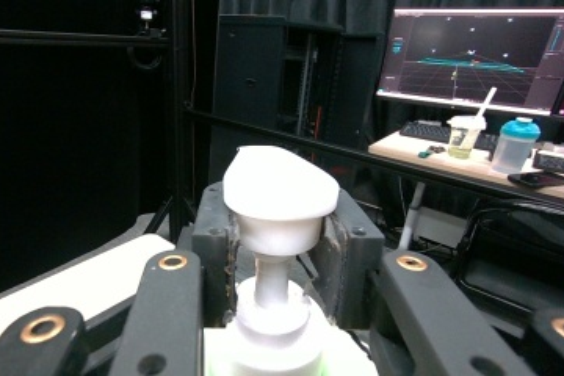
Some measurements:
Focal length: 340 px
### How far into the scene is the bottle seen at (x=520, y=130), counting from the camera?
94.3 centimetres

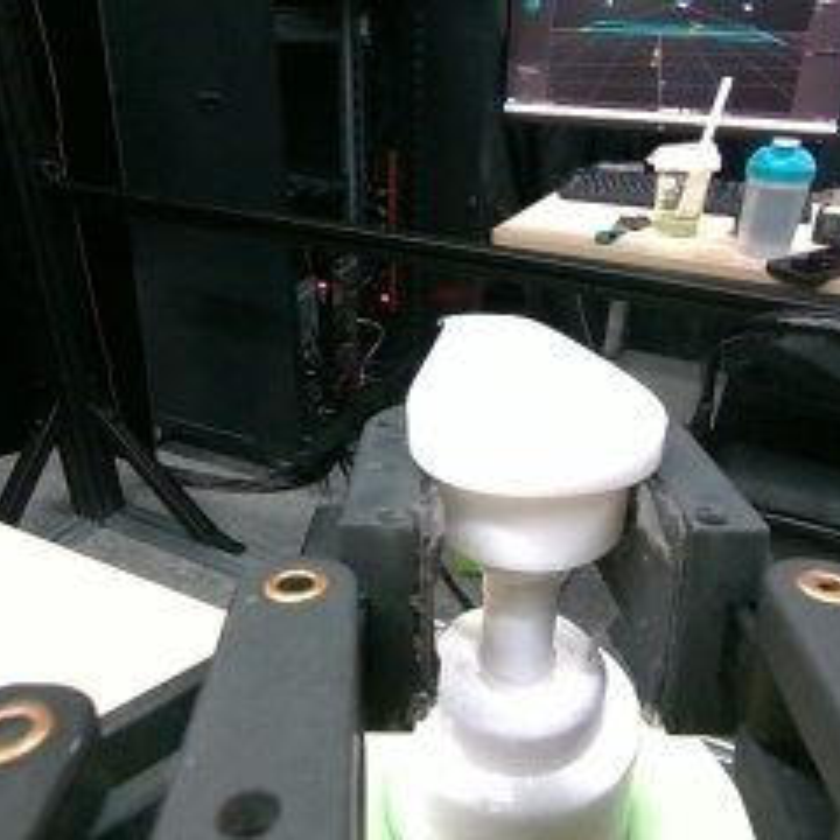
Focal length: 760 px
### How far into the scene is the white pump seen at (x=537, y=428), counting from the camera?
8.5 centimetres

